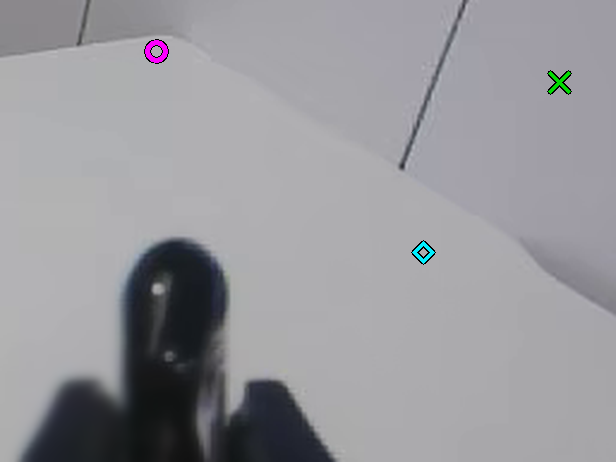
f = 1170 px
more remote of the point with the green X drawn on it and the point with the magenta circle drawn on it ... point with the magenta circle drawn on it
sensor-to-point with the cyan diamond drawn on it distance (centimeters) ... 94.1
